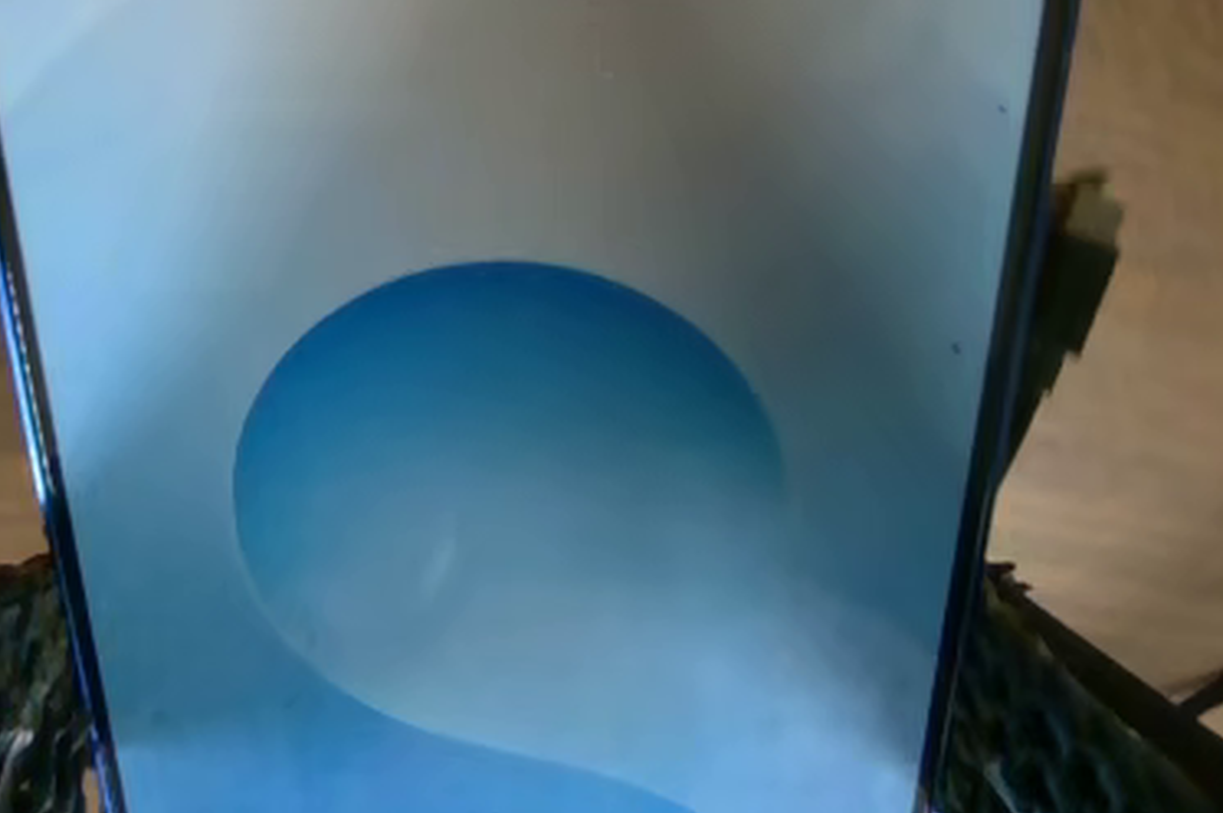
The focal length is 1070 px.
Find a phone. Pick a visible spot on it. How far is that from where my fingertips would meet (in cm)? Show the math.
Where the fingertips would meet: at (529, 629), depth ≈ 9.5 cm
Phone: at (513, 155), depth ≈ 7.5 cm
Ahead = object depth − fingertip depth = 7.5 − 9.5 = -2.0 cm
Right of the fingertips ≈ -0.1 cm
Down from the fingertips ≈ -4.0 cm
Total distance = √(ahead² + right² + down²) = √((-2.0)² + (-0.1)² + (-4.0)²) = 4.5 cm
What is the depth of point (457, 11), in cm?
7.2
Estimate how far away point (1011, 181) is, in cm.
7.5
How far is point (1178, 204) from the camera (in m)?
0.169
